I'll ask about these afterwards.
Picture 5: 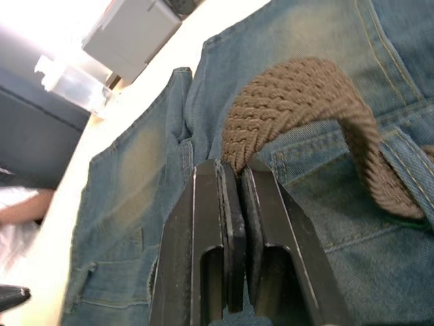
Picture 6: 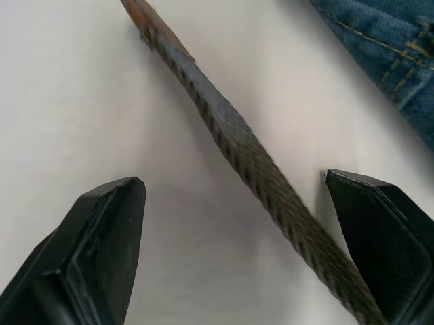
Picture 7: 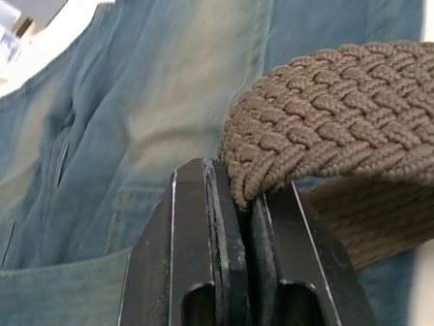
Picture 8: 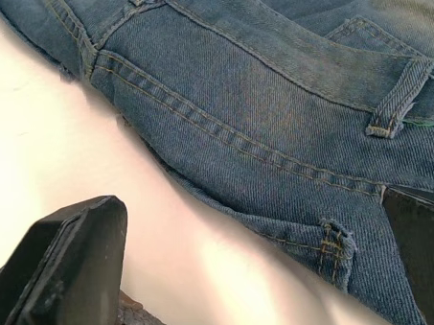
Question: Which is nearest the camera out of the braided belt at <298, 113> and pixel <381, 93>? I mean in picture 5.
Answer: The braided belt at <298, 113>.

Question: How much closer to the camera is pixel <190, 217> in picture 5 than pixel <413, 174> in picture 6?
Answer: 3.8 centimetres.

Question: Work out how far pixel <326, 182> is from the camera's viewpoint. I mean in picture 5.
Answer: 15.5 centimetres.

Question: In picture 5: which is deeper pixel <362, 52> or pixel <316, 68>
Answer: Pixel <362, 52>.

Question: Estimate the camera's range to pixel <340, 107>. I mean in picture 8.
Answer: 16.5 centimetres.

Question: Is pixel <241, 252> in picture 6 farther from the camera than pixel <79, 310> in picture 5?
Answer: Nope.

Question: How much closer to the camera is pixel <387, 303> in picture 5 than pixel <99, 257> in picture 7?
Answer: 11.3 centimetres.

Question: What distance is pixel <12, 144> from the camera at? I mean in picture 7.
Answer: 44.8 centimetres.

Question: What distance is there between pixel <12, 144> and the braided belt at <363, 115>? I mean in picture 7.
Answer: 47.1 centimetres.

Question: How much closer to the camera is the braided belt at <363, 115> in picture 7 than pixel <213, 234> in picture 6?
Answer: 2.9 centimetres.

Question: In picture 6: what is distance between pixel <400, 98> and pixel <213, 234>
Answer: 8.7 centimetres.

